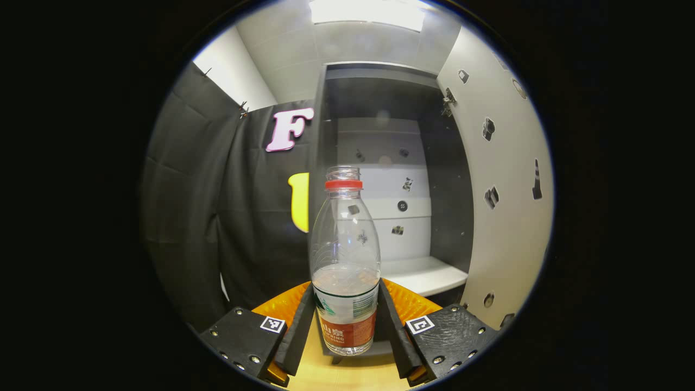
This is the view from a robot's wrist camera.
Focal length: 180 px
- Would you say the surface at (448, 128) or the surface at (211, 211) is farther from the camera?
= surface at (211, 211)
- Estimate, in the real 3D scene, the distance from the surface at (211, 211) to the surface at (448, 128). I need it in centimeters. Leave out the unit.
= 127.2
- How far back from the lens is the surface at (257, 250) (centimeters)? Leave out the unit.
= 80.1
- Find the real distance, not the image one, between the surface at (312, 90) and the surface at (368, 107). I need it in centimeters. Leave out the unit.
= 241.8
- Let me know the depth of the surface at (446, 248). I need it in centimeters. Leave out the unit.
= 45.4
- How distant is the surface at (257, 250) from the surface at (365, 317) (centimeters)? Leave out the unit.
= 87.2
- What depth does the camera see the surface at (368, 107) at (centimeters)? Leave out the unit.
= 55.6
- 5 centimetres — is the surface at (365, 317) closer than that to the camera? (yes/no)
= No.
